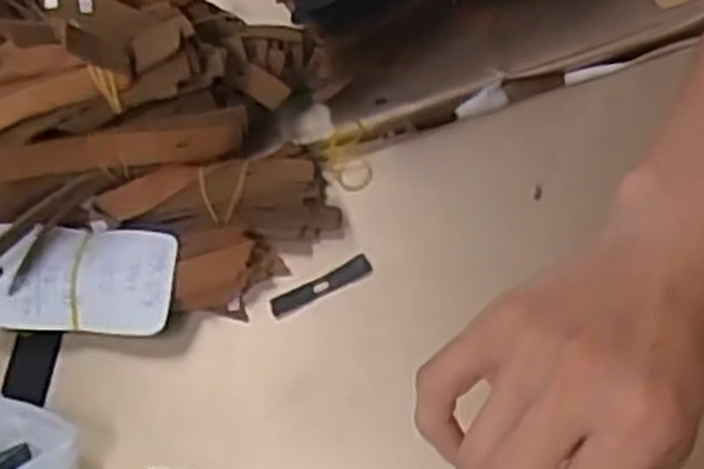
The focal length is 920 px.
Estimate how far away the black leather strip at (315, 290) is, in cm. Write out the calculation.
Endpoints: (270, 312), (370, 262)
Physical span ~ 5.7 cm
Span in the image = sqrt((370 - 270)**2 + (312 - 262)**2) = 112 px
Distance = focal length * physical span / span in the image = 920 * 5.7 / 112 = 46.8 cm
